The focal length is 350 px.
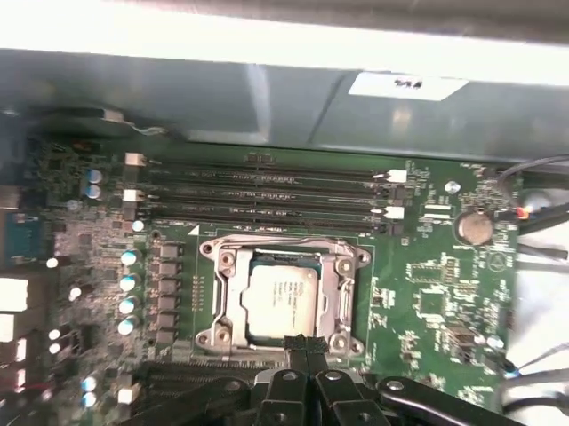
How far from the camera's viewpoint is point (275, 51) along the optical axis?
65 mm

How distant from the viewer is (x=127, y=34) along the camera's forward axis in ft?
0.209

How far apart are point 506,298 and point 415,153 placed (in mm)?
110

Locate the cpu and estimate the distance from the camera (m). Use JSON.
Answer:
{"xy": [280, 297], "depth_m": 0.211}

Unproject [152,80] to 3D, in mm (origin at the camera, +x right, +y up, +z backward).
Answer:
(-47, 48, -123)

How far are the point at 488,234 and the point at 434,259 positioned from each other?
0.036 meters

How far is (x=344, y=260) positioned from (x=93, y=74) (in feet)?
0.517

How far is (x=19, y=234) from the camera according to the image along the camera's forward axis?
20.8 centimetres

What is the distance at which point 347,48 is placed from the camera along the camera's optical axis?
65 mm

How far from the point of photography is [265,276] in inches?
8.30

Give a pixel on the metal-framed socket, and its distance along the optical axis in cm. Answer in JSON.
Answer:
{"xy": [223, 306], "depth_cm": 21.4}

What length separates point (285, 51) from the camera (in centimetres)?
6.5

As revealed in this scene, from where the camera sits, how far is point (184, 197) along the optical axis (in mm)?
215

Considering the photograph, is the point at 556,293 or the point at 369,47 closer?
the point at 369,47

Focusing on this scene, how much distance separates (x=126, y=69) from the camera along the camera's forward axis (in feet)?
0.377

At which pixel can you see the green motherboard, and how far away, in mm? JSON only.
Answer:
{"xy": [427, 303], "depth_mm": 222}

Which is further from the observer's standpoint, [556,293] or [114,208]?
[556,293]

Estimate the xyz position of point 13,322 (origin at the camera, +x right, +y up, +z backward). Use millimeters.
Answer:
(-148, -58, -190)

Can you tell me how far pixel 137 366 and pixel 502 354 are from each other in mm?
233

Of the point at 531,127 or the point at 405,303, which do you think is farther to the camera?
the point at 405,303
